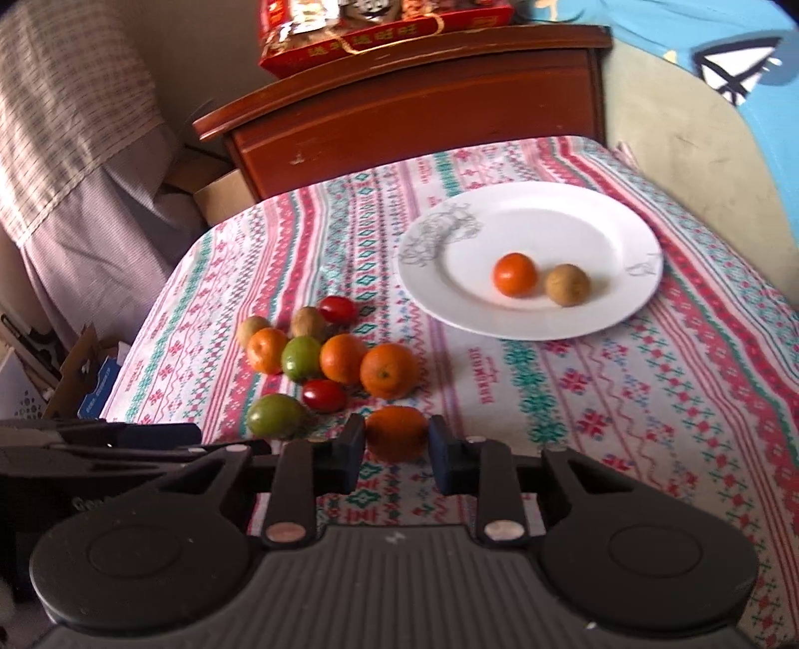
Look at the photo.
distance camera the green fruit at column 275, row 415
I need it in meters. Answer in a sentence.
I'd estimate 0.202 m.
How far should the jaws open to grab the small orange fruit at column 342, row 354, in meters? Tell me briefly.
roughly 0.025 m
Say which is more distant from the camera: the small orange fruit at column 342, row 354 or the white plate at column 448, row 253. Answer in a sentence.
The white plate is more distant.
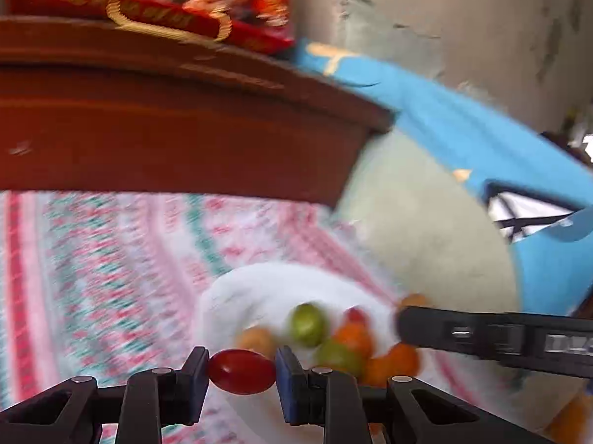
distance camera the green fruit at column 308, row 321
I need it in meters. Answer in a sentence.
I'd estimate 0.246 m.
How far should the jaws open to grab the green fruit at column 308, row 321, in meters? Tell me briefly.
roughly 0.026 m
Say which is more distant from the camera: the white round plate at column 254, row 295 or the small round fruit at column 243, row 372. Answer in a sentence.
The white round plate is more distant.
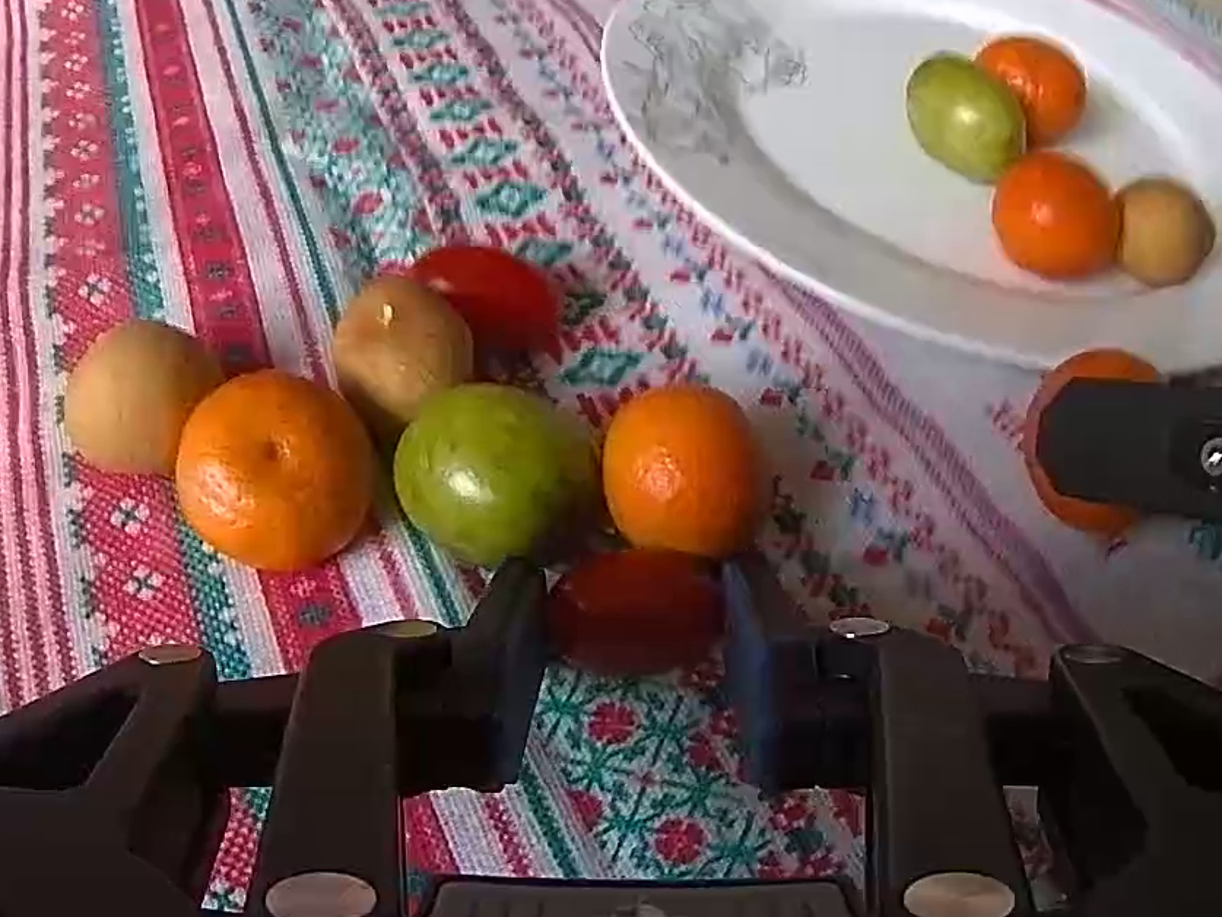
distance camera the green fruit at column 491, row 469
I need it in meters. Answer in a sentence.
I'd estimate 0.163 m.
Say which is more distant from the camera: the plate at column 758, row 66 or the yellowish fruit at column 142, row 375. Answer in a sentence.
The plate is more distant.
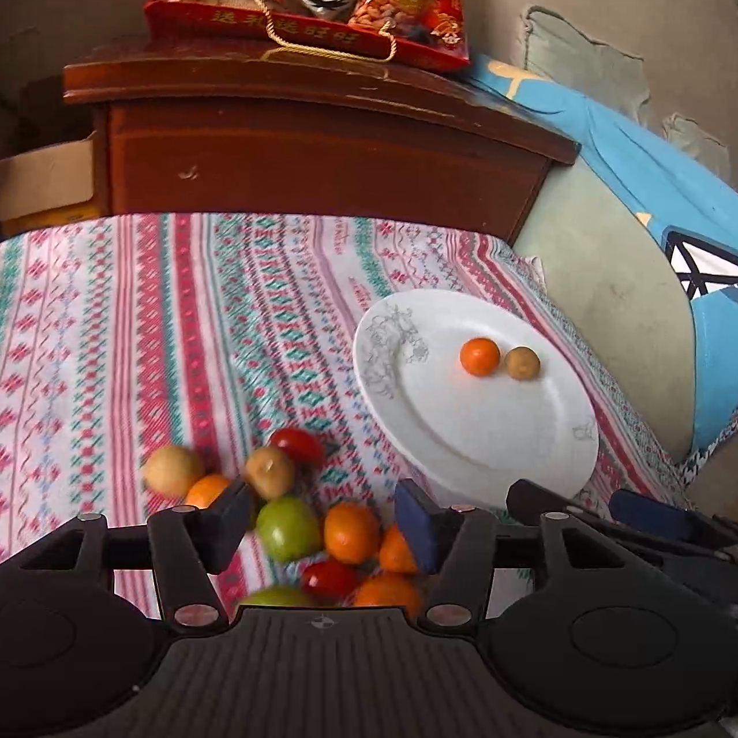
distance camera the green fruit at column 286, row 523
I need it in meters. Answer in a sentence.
I'd estimate 0.190 m.
